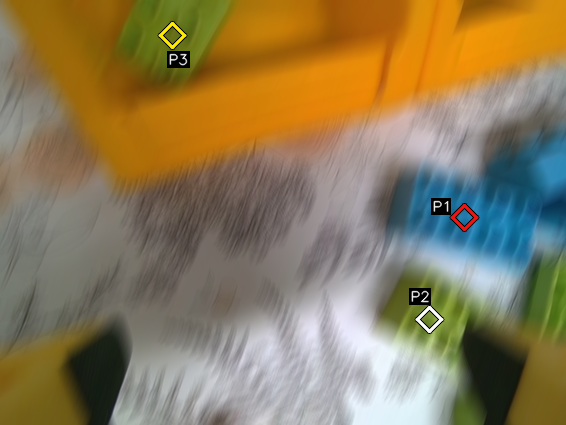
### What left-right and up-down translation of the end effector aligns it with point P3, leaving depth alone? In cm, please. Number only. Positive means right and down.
-4.7, -7.6

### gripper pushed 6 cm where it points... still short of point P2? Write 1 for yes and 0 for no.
0

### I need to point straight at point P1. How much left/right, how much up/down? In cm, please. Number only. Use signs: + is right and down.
7.8, -0.3

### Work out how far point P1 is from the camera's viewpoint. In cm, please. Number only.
15.3

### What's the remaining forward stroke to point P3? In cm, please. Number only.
8.3

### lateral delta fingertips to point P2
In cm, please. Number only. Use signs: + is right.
5.9

